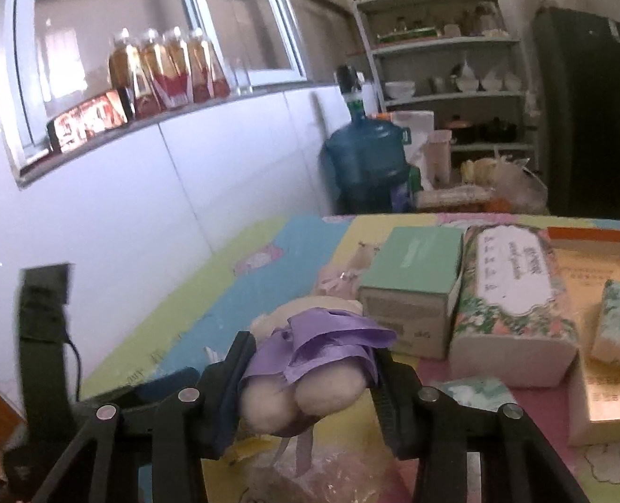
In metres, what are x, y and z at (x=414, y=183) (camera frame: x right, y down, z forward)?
(0.433, -0.288, 1.137)

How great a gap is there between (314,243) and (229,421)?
0.360 m

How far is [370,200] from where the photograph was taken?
3.144ft

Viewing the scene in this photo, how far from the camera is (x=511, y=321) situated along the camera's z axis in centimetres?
13.6

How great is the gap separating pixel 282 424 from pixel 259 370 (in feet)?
0.066

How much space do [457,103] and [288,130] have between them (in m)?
1.526

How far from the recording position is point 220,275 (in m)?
0.431

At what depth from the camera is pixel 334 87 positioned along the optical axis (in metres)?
1.073

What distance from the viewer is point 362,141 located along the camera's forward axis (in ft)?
2.839

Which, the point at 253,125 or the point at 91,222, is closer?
the point at 91,222

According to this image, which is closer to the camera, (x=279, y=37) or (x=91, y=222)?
(x=91, y=222)

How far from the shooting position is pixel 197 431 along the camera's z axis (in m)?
0.063

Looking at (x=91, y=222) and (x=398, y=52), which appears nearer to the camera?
(x=91, y=222)

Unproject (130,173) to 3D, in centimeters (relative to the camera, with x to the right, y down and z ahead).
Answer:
(-27.9, -12.5, 37.9)

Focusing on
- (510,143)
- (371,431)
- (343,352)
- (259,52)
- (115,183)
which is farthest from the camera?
(510,143)

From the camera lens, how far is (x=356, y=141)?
0.873 meters

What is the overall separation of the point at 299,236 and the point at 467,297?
320 millimetres

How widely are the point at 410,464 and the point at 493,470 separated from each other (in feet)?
0.316

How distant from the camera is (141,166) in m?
0.397

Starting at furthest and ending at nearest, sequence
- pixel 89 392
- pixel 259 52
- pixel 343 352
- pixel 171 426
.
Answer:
pixel 259 52, pixel 89 392, pixel 343 352, pixel 171 426

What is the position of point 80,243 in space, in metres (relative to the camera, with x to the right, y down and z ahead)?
(-0.315, -0.016, 0.308)

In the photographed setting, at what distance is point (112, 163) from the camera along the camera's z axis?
0.349 metres

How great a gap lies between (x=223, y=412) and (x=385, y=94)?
1.940 meters
